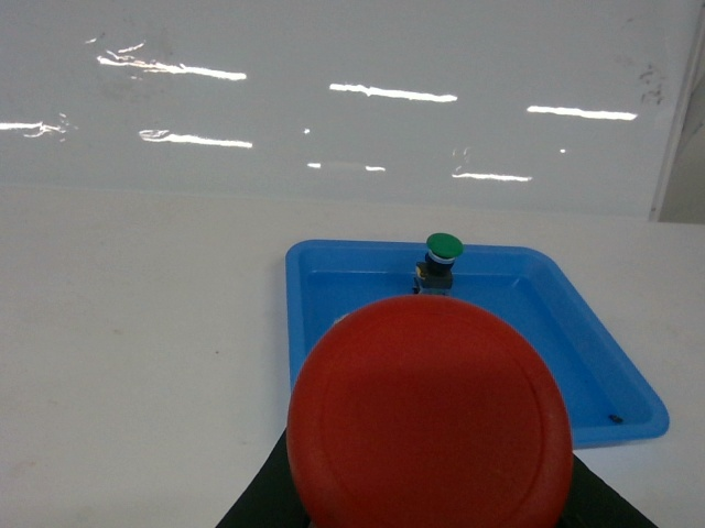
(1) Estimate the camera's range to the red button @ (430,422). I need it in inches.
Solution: 2.5 in
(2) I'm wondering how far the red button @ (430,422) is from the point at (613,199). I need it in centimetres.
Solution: 80.8 cm
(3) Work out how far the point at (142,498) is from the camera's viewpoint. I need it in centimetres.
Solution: 29.9 cm
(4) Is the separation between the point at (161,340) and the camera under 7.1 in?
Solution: nope
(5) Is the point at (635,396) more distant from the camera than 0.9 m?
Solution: nope
